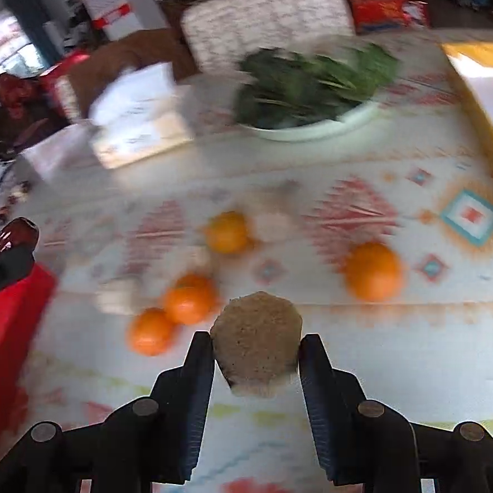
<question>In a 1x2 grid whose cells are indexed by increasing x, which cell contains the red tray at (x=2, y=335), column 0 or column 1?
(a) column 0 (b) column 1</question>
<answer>a</answer>
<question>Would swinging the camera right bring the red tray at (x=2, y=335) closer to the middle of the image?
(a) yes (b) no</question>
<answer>b</answer>
